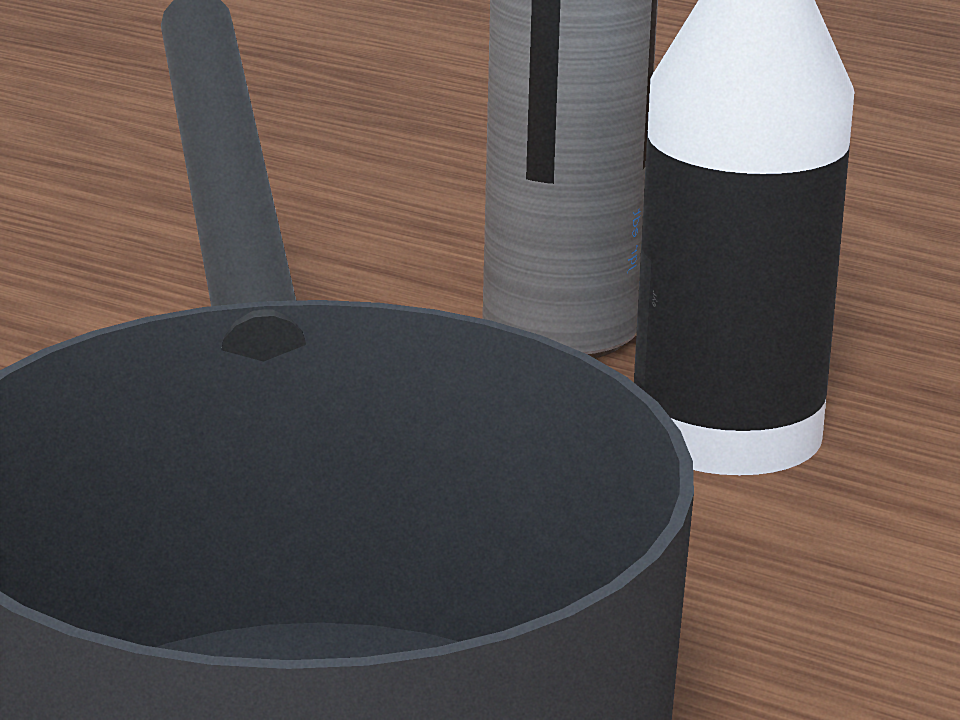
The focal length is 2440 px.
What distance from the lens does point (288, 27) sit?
44.10 inches

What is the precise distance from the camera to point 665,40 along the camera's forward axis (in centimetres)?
111.5

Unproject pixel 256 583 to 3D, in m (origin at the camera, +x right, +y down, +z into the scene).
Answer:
(-0.058, 0.058, 0.639)

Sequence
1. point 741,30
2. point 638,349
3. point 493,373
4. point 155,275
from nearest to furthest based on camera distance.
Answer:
point 493,373
point 741,30
point 638,349
point 155,275

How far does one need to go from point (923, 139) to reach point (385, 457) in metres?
0.446

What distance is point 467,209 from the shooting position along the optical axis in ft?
3.031

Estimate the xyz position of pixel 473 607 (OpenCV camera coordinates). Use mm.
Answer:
(-2, 64, 634)

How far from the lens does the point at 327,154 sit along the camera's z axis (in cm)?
97.3

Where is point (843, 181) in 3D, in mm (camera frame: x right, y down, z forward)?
(106, -52, 714)

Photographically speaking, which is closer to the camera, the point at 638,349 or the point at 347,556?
the point at 347,556

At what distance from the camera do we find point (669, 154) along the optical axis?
0.705 m

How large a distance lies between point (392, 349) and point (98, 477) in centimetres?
7.9

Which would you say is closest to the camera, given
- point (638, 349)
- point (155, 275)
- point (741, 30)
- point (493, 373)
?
point (493, 373)

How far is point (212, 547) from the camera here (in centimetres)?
63.1

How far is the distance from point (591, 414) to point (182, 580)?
12.1 cm

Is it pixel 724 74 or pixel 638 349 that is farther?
pixel 638 349

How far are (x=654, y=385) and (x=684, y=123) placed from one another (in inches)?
3.37

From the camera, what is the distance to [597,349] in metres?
0.801

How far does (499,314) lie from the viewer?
0.805 m

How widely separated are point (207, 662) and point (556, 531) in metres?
0.164

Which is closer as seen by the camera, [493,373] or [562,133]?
[493,373]

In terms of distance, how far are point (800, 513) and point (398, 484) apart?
145 millimetres

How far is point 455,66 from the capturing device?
1.075 m
